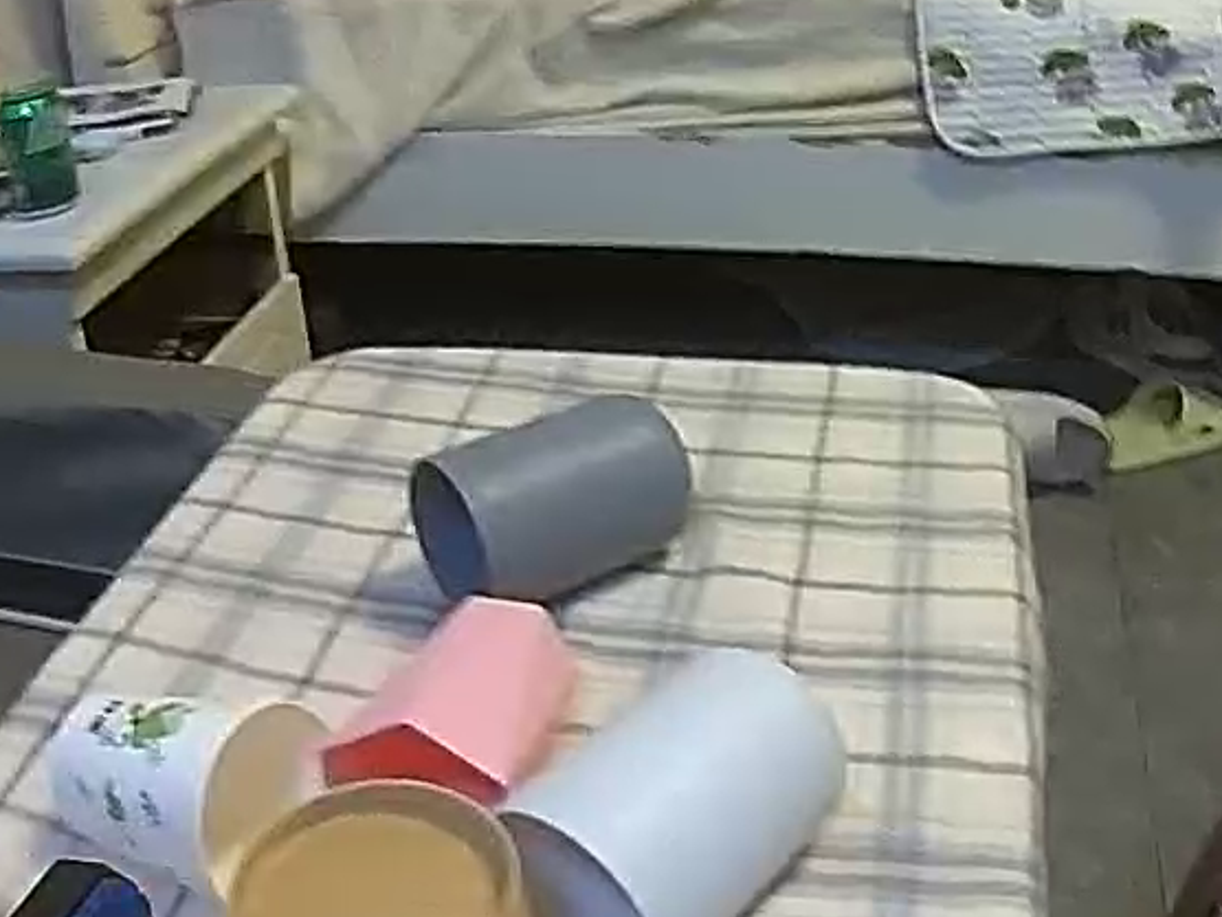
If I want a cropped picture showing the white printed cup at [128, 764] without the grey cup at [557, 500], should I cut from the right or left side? right
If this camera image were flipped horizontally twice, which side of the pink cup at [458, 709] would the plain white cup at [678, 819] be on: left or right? right
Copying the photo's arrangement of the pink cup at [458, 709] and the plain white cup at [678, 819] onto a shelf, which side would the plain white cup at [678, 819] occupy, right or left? right
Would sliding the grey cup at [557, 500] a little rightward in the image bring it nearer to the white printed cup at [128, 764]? no
